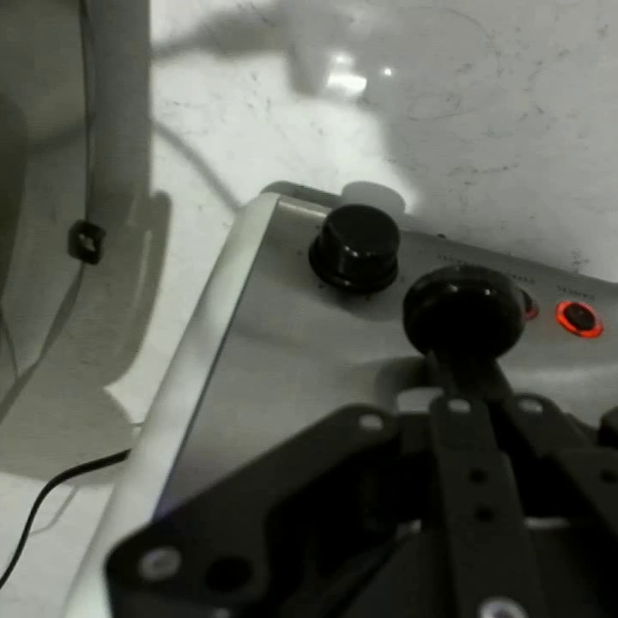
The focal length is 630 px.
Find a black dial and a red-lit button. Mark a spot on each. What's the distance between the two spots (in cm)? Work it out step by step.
Black dial: at (354, 250), depth ≈ 19.2 cm
Red-lit button: at (578, 318), depth ≈ 21.0 cm
Offset across the image ≈ 7.8 cm
Depth offset = 21.0 − 19.2 = 1.8 cm
Straight-line distance = √(offset across the image² + depth offset²) = √(7.8² + 1.8²) = 8.0 cm
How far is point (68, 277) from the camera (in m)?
0.239
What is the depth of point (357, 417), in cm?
11.9
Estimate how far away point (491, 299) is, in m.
0.161
